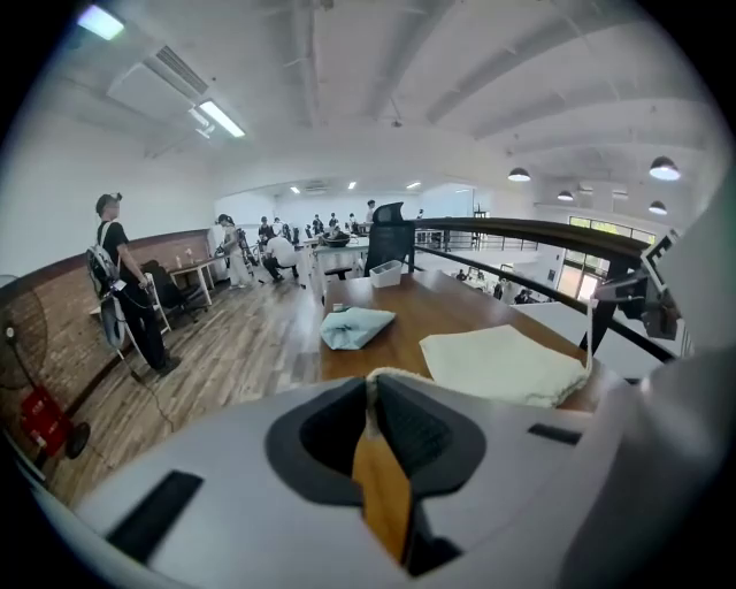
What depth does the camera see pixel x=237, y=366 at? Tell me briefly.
I'd say 1.25 m.

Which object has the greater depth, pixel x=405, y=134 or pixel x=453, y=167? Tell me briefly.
It would be pixel x=453, y=167.

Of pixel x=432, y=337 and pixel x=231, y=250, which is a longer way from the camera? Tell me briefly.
Pixel x=231, y=250, I'd say.

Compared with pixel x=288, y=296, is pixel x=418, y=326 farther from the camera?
no

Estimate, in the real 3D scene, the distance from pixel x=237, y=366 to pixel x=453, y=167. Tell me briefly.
That's roughly 5.89 m.

